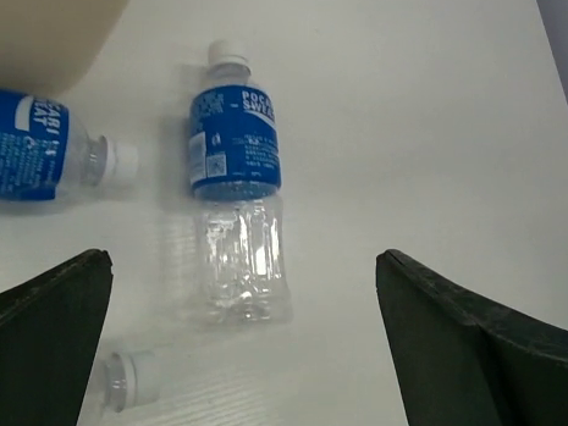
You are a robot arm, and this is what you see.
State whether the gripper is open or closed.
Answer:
open
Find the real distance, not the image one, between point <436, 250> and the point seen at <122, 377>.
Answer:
335 millimeters
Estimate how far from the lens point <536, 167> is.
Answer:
630 millimeters
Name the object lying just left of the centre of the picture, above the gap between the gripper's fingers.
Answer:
a plastic Pocari Sweat bottle
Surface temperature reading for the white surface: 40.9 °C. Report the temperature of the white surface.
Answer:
The white surface is at 40.9 °C.
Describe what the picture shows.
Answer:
Clear plastic bottles, two with blue Pocari Sweat labels in view, lie on a white surface between and beside the dark fingers of an open gripper.
